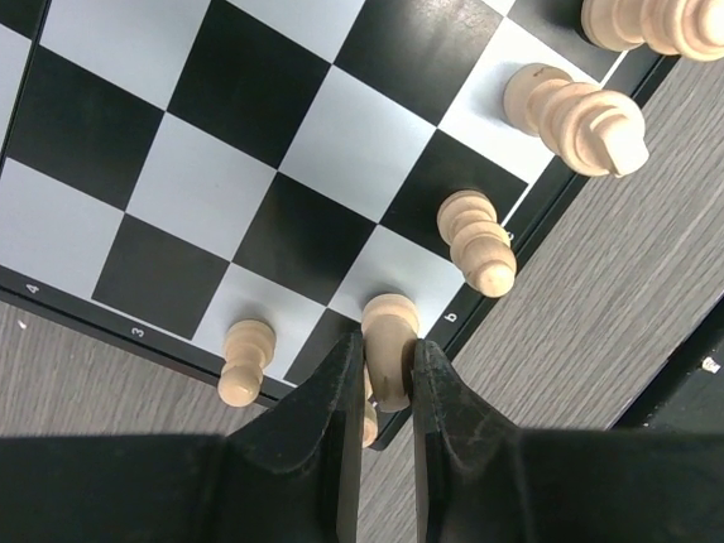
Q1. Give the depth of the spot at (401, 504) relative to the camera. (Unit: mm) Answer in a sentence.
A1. The z-distance from the camera to the spot at (401, 504) is 233 mm.

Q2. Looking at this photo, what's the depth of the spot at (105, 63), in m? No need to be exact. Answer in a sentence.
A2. From the lens, the spot at (105, 63) is about 0.14 m away.

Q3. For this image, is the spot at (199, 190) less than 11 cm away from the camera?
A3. no

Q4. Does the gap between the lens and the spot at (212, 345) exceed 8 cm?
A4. yes

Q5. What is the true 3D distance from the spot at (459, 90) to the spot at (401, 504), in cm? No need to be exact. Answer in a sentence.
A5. A straight line from the spot at (459, 90) to the spot at (401, 504) would be 17 cm long.

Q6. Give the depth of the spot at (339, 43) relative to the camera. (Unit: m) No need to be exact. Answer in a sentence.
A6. The z-distance from the camera to the spot at (339, 43) is 0.14 m.

